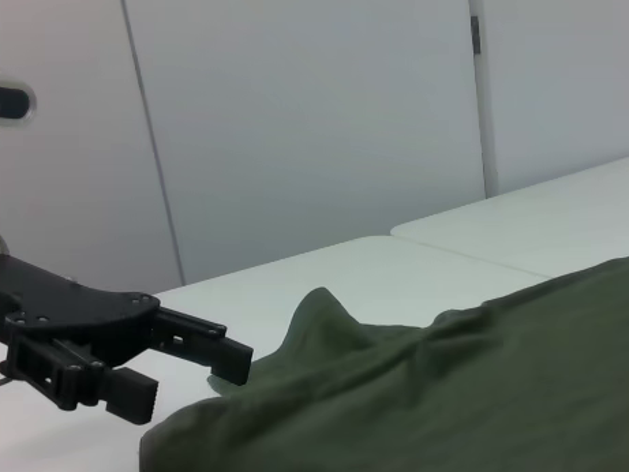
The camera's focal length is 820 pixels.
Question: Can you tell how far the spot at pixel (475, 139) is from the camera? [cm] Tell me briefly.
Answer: Somewhere near 100.1cm.

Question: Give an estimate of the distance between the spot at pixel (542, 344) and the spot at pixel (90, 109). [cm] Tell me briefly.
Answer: Approximately 48.2cm.

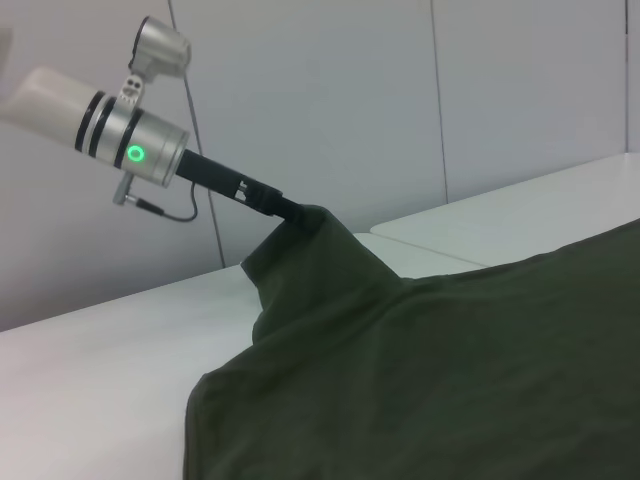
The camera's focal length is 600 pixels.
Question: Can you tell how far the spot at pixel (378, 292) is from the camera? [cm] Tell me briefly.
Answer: Somewhere near 59.4cm.

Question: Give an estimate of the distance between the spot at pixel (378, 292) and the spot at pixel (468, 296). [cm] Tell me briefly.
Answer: Approximately 9.0cm.

